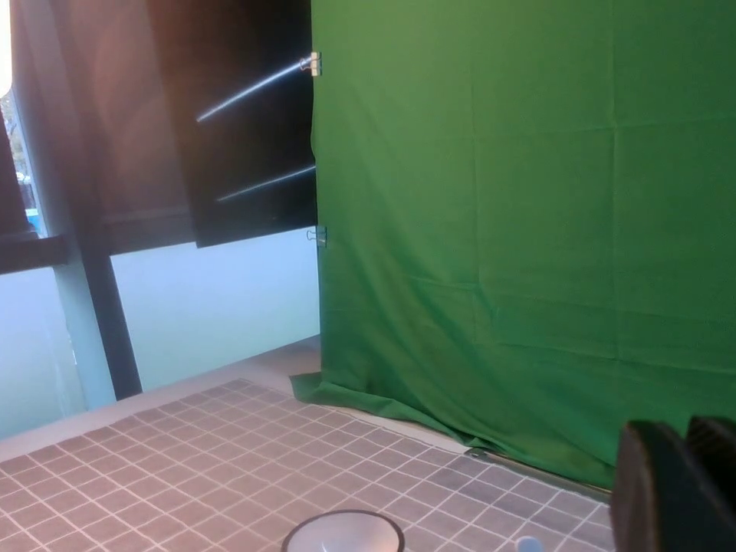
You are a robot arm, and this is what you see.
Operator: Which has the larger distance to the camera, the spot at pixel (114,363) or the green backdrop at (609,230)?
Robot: The spot at pixel (114,363)
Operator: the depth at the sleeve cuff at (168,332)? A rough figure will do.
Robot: Not in this picture
